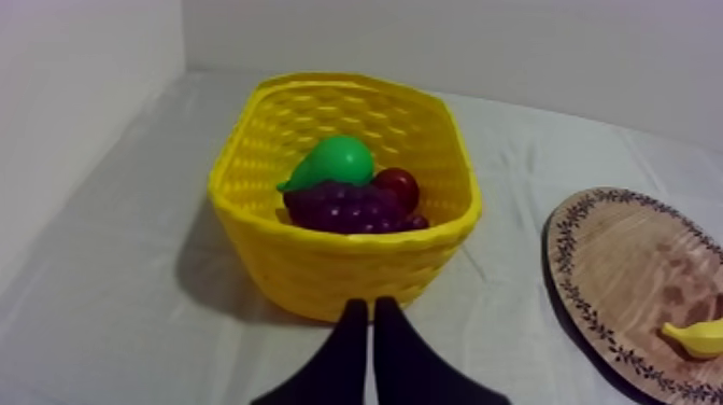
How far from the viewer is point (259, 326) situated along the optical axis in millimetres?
298

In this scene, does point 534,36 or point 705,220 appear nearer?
point 705,220

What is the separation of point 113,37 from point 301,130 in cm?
29.3

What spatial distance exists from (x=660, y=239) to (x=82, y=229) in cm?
64.4

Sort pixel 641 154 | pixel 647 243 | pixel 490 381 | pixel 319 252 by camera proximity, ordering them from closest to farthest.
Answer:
pixel 319 252 < pixel 490 381 < pixel 647 243 < pixel 641 154

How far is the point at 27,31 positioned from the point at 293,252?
34.8cm

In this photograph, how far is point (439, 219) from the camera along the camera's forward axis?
34.3 centimetres

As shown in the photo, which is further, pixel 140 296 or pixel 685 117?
pixel 685 117

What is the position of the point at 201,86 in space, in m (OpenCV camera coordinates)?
(-0.260, -0.196, 0.627)

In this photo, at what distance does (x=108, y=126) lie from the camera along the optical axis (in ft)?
1.51

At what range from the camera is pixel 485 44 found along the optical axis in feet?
1.97

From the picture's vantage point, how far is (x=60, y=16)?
0.32m

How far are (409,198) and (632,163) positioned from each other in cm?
40.8

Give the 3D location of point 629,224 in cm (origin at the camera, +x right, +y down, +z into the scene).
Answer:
(31.8, 2.1, 41.8)

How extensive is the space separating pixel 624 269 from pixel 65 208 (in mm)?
603

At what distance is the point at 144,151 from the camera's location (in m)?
0.47

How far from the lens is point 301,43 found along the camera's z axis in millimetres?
633

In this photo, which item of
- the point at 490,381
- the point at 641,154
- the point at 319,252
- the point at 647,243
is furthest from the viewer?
the point at 641,154

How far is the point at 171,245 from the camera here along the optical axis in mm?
357

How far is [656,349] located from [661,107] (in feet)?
1.75

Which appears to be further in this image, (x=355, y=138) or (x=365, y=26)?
(x=365, y=26)

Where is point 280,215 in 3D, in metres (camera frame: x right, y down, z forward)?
(-0.075, 0.008, 0.384)

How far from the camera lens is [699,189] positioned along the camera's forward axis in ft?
1.63
